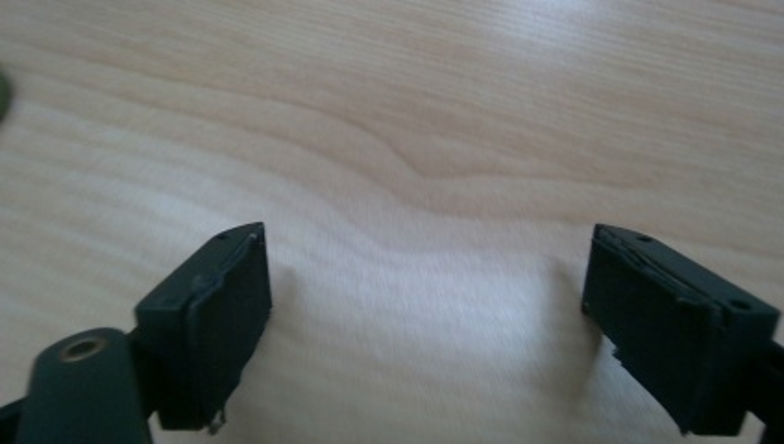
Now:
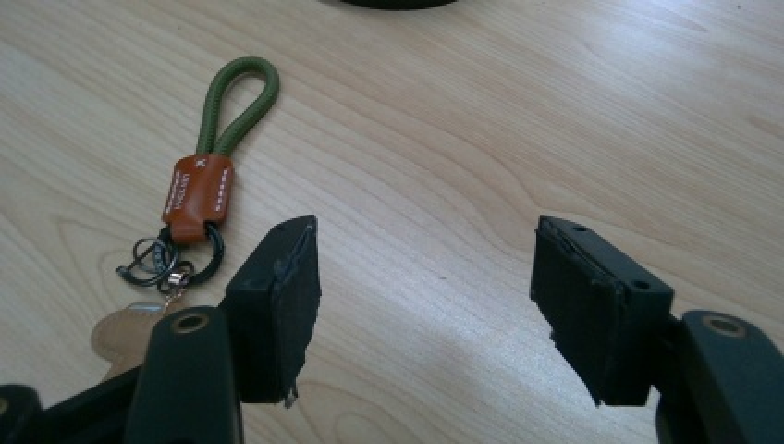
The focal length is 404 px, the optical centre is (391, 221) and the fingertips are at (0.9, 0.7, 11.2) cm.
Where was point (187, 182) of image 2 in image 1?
out of view
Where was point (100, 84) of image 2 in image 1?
out of view
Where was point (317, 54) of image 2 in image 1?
[72, 36]
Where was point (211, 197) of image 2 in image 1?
out of view
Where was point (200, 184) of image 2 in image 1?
out of view
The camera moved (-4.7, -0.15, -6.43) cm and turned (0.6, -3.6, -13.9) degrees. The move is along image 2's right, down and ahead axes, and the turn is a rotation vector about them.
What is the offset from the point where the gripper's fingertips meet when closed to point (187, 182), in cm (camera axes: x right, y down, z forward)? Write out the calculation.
Match in image 1: out of view, so can't triangulate
Depth by eye ≈ 16.8 cm
Right of the camera = (x - centre x) · depth / focal length = (187 - 391) · 16.8 / 404 = -8.5 cm
Down from the camera = (y - centre y) · depth / focal length = (182 - 221) · 16.8 / 404 = -1.6 cm
Offset = (right, down, depth) - fingertips = (-8.5, -1.6, 16.8) - (0.9, 0.7, 11.2) = (-9.4, -2.3, 5.6) cm
Is that point where the fingertips would close? no
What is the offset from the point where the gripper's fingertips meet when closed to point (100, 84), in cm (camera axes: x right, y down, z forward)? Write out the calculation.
Match in image 1: out of view, so can't triangulate
Depth by eye ≈ 20.7 cm
Right of the camera ≈ -15.1 cm
Down from the camera ≈ -7.1 cm
Offset = (right, down, depth) - fingertips = (-15.1, -7.1, 20.7) - (0.9, 0.7, 11.2) = (-16.0, -7.8, 9.5) cm
Is that point where the fingertips would close? no
